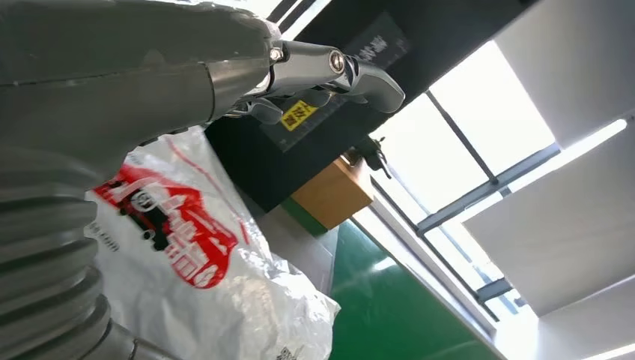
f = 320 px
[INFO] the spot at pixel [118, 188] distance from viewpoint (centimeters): 21
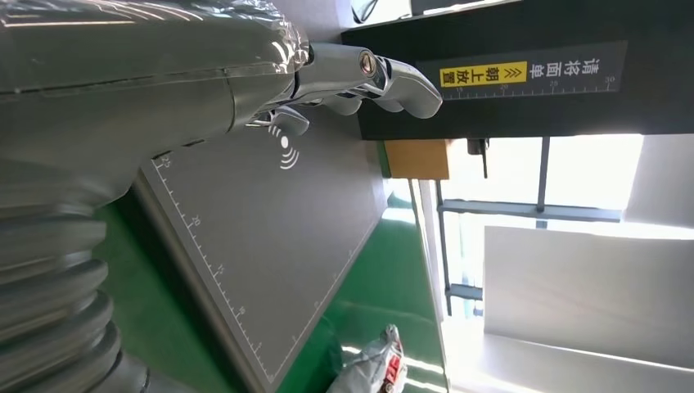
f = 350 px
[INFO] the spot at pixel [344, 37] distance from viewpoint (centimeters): 42
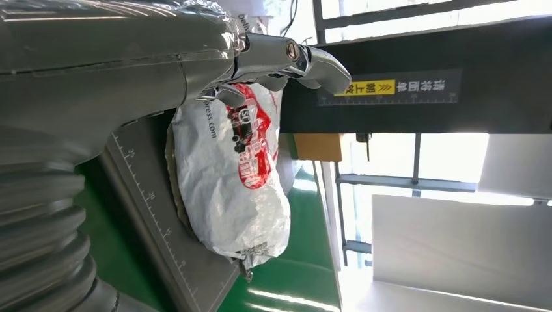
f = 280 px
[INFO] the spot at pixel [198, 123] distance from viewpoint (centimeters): 26
